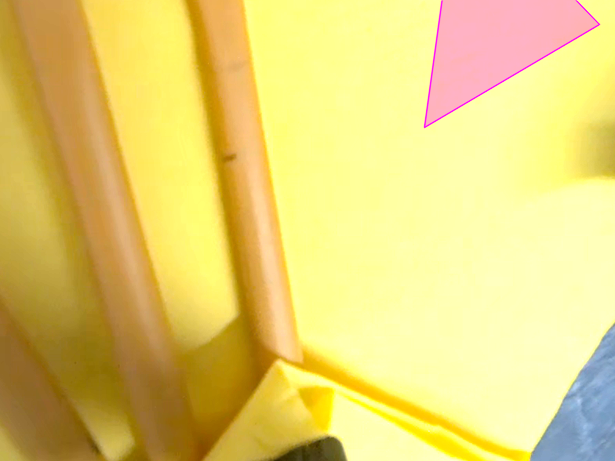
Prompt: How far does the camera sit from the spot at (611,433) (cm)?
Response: 18.4 cm

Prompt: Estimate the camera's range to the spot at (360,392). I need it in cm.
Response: 11.3 cm

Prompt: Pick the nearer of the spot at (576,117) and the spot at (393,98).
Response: the spot at (393,98)

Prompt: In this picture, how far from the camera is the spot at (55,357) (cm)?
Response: 8.1 cm

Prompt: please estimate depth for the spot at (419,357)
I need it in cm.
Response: 11.7 cm

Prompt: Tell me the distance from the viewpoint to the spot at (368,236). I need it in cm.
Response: 10.0 cm

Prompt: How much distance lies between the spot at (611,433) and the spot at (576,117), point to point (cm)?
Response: 11.9 cm

